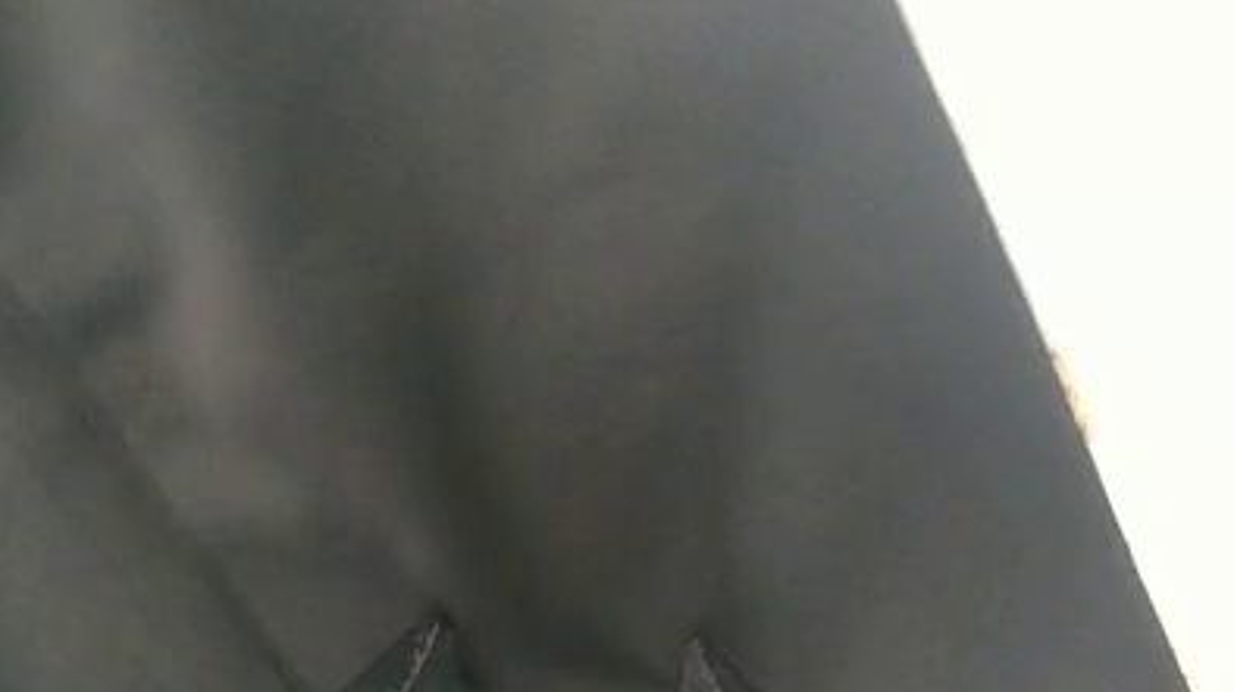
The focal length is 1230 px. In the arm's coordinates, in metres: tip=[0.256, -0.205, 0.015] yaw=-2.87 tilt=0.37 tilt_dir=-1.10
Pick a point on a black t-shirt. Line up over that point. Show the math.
Black t-shirt: pixel (380, 217)
Going straight down, the gripper lands at: (562, 657)
Error right in the picture ≈ -0.019 m
Error up in the picture ≈ 0.053 m
Picture right, in the arm's axes = (cos(yaw), sin(yaw)) = (cos(-2.87), sin(-2.87)) = (-0.963, -0.268)
Picture up, in the arm's axes = (-sin(yaw), cos(yaw)) = (0.268, -0.963)
Move = error right · picture right + error up · picture up = -0.019 · (-0.963, -0.268) + 0.053 · (0.268, -0.963) = (0.033, -0.046) m
Target = tip + move = (0.256, -0.205) + (0.033, -0.046) = (0.289, -0.251) m
Distance to move = √(0.033² + (-0.046)²) = 0.057 m
Already lined up (within 0.02 m)? 0.057 ≥ 0.02, so no
